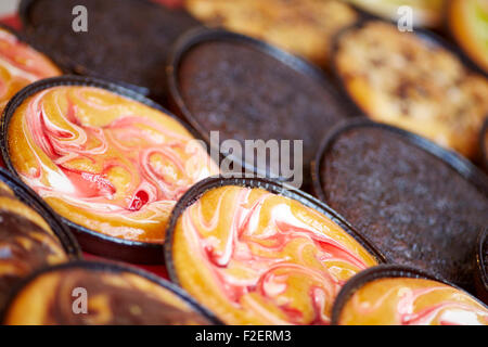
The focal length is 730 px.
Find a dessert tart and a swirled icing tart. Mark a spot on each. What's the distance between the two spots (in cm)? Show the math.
Dessert tart: pixel (262, 253), depth ≈ 24.9 cm
Swirled icing tart: pixel (105, 159), depth ≈ 26.6 cm
Difference in the image plane ≈ 6.6 cm
Depth difference = 26.6 − 24.9 = 1.7 cm
Distance = √(difference in the image plane² + depth difference²) = √(6.6² + 1.7²) = 6.8 cm
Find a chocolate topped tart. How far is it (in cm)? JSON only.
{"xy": [252, 91], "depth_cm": 34.9}
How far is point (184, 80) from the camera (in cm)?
32.9
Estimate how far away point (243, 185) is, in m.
0.263
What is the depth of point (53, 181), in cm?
25.1
